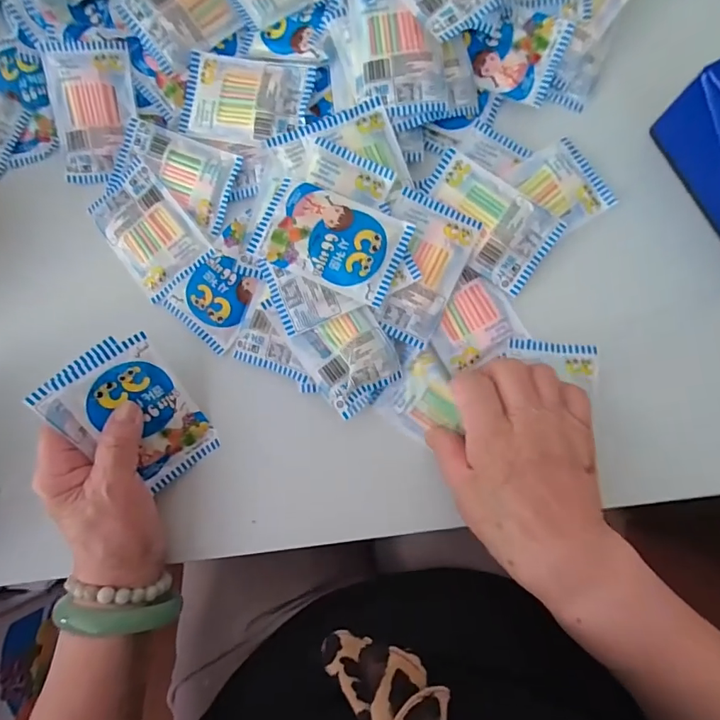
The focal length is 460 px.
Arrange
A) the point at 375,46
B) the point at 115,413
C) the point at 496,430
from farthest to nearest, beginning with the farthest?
the point at 375,46 → the point at 115,413 → the point at 496,430

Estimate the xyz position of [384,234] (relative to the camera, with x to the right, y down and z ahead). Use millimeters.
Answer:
(17, -88, 323)

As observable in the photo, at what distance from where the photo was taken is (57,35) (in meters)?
0.363

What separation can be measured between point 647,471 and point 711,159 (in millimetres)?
498

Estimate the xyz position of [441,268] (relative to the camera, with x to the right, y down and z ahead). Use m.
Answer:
(0.058, -0.066, 0.332)

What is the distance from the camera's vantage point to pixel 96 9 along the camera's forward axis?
0.363 m

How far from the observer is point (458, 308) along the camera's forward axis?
33.6 cm

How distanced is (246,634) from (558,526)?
0.259 m

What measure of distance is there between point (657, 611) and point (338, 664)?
17.8 cm

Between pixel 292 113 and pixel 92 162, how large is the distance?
6.74 inches

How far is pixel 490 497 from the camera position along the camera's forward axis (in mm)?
266

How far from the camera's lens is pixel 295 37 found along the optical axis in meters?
0.353

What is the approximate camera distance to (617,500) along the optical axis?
26.50 inches

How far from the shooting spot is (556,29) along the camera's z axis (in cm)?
34.4

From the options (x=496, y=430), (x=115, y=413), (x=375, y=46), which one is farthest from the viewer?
(x=375, y=46)

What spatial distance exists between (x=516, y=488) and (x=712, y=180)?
256 millimetres

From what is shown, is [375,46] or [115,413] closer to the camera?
[115,413]

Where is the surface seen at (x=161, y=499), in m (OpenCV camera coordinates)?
(-0.144, 0.101, 0.334)

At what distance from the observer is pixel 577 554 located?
0.255 metres

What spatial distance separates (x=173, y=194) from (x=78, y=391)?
171 mm

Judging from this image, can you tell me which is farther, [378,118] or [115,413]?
[378,118]

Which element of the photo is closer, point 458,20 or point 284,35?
point 458,20

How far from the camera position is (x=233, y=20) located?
1.196 ft
